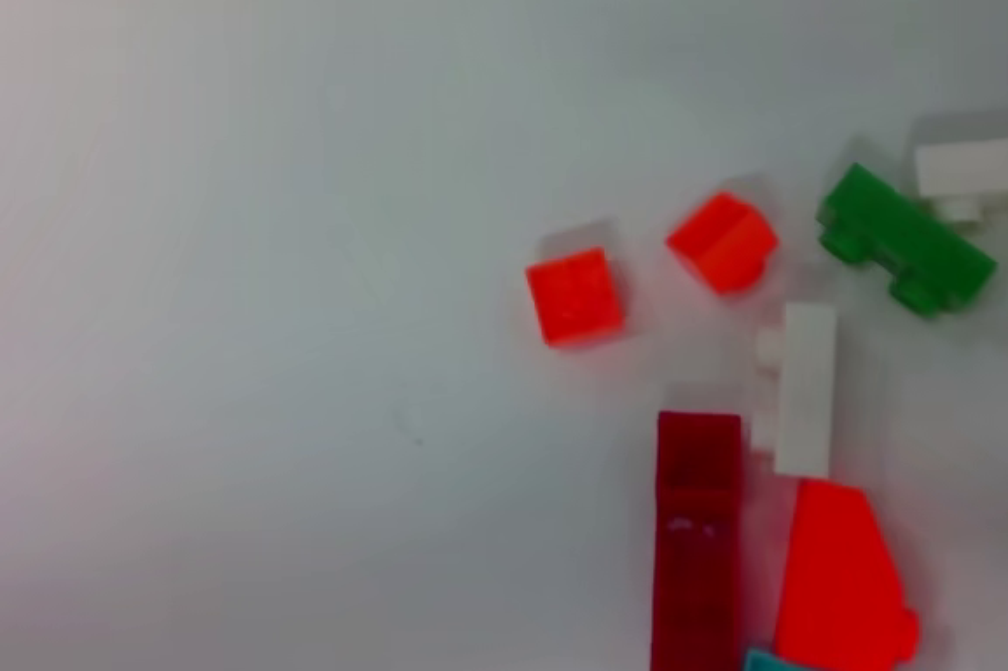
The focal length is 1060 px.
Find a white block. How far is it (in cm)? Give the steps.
Pixel: (797, 350)
Endpoints: (789, 474), (797, 305)
Span in pixels = sqrt((797 - 789)**2 + (474 - 305)**2) = 169 px
True span ~ 3.1 cm
Depth = focal length * true span / span in pixels = 1060 * 3.1 / 169 = 19.4 cm
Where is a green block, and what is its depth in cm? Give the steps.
Pixel: (870, 226)
Endpoints: (828, 196), (972, 299)
Span in pixels = sqrt((972 - 828)**2 + (299 - 196)**2) = 177 px
True span ~ 3.1 cm
Depth = focal length * true span / span in pixels = 1060 * 3.1 / 177 = 18.6 cm
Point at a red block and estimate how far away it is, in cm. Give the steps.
Pixel: (848, 624)
Endpoints: (786, 572), (902, 590)
Span in pixels = sqrt((902 - 786)**2 + (590 - 572)**2) = 117 px
True span ~ 2.0 cm
Depth = focal length * true span / span in pixels = 1060 * 2.0 / 117 = 18.1 cm
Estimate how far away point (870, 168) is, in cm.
21.0
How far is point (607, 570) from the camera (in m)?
0.203
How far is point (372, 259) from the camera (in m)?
0.217
